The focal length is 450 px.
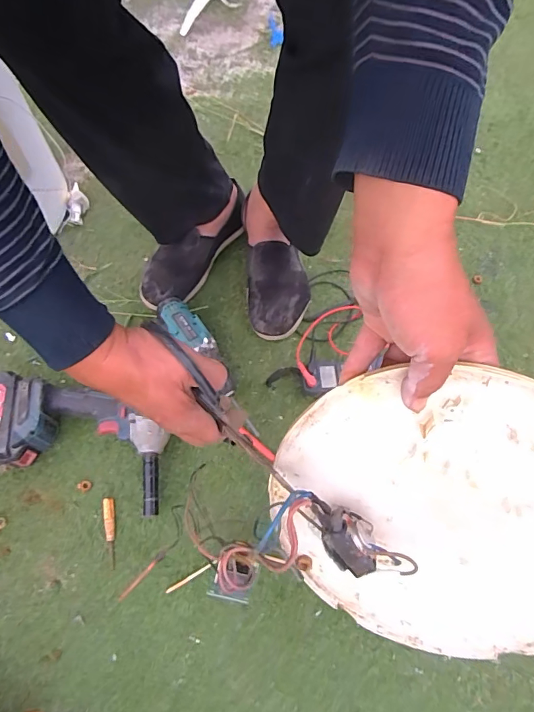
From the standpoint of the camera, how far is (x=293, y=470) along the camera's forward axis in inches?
14.84

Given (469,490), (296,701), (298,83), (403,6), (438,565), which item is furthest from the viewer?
(296,701)

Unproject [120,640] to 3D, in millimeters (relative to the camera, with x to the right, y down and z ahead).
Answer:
(-183, 354, 555)

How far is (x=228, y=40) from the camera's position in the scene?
117.6 centimetres

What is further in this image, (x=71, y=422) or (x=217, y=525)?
(x=71, y=422)

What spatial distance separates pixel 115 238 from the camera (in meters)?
0.83

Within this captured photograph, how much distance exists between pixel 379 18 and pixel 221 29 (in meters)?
1.18

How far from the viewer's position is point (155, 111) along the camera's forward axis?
0.51 meters

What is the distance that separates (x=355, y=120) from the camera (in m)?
0.27

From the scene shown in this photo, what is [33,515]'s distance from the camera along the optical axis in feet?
2.02

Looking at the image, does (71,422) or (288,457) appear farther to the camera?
(71,422)

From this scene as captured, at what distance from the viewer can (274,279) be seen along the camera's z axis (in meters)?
0.71

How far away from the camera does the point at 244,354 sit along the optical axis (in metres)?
0.71

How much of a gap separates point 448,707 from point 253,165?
93.3cm

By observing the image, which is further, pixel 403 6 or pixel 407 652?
pixel 407 652

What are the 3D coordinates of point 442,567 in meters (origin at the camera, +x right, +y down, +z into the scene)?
(0.149, 0.179, 0.377)

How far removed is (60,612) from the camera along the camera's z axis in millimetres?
570

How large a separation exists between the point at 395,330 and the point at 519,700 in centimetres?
51.1

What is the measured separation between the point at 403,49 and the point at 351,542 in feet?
1.07

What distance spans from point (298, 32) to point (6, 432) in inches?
22.33

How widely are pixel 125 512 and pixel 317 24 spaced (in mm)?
599

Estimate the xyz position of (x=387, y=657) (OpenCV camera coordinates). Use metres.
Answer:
(0.142, 0.355, 0.525)

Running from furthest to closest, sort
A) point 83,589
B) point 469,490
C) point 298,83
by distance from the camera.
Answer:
point 83,589, point 298,83, point 469,490
